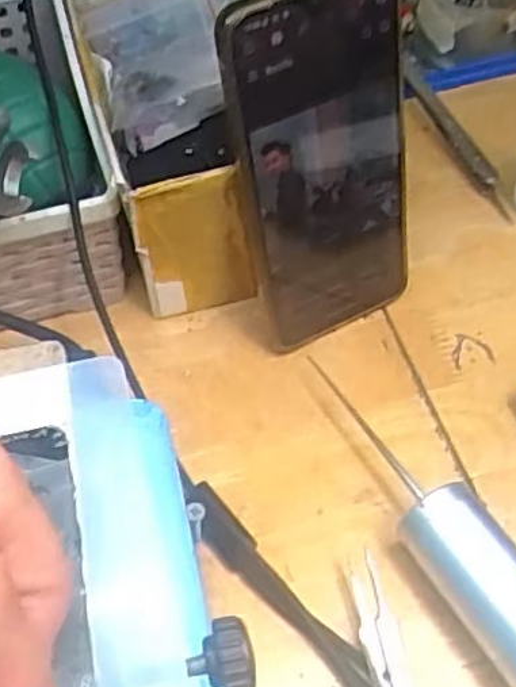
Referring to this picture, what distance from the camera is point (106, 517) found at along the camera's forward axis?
210 millimetres

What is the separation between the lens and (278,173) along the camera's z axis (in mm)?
330

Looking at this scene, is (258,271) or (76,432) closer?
(76,432)

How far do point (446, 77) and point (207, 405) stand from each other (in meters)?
0.26

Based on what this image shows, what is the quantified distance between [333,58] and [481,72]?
0.721 ft

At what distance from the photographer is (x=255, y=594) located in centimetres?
32.6

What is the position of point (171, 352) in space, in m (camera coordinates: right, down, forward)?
(-0.043, 0.004, 0.401)

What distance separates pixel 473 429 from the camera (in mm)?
369

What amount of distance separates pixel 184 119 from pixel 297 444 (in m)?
0.16

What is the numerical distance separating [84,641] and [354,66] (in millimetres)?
230

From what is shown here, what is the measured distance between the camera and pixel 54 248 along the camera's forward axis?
1.217ft

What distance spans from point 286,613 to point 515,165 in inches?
10.59

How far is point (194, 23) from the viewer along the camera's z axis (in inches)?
17.65

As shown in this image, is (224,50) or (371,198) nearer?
(224,50)

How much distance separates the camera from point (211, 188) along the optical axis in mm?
339

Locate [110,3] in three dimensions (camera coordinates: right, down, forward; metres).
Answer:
(-0.081, -0.187, 0.432)

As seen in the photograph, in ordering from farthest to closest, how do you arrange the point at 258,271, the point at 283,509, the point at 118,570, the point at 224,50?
the point at 258,271 > the point at 283,509 > the point at 224,50 > the point at 118,570

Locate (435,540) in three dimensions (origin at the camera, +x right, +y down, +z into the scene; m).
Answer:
(0.066, 0.073, 0.312)

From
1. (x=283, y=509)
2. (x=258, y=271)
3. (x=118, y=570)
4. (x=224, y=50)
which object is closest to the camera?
(x=118, y=570)

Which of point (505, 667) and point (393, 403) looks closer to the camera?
point (505, 667)

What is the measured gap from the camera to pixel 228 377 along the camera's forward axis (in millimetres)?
392

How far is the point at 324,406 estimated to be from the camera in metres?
0.38

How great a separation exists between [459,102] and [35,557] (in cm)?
41.7
